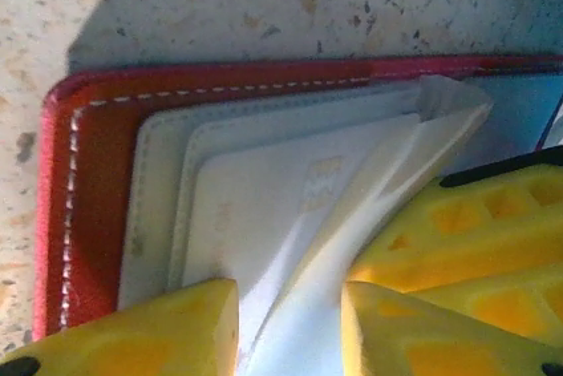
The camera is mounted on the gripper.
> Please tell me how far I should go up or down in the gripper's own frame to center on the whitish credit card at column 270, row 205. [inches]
up: 0.7 inches
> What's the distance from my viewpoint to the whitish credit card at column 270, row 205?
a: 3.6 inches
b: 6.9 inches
a
